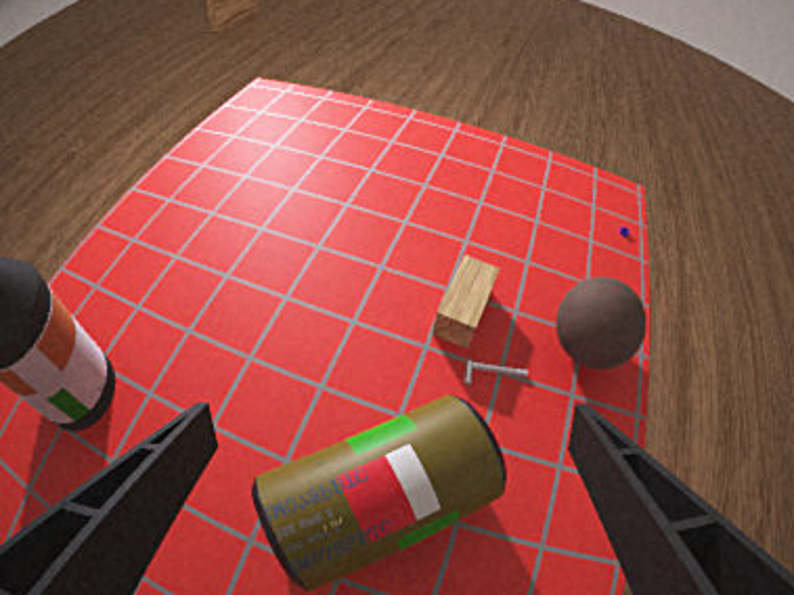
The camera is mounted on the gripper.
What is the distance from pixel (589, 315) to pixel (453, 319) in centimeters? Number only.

9

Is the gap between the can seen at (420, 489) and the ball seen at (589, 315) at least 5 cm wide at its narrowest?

yes

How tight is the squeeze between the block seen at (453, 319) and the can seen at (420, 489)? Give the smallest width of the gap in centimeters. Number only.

6

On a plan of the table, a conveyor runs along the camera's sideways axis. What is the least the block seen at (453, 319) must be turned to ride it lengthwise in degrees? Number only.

65

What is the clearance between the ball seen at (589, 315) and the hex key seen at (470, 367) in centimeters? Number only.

3

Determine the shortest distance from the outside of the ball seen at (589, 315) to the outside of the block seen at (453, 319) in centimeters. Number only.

5

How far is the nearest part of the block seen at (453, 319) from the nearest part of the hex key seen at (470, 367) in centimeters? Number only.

1

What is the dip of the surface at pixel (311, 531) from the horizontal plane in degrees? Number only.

16

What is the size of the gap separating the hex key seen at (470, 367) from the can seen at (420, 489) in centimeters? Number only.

4

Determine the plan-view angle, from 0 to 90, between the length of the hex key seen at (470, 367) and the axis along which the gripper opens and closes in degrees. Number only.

7

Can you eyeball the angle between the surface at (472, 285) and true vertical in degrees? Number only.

90

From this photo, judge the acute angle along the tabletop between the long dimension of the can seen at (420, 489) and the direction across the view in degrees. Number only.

26

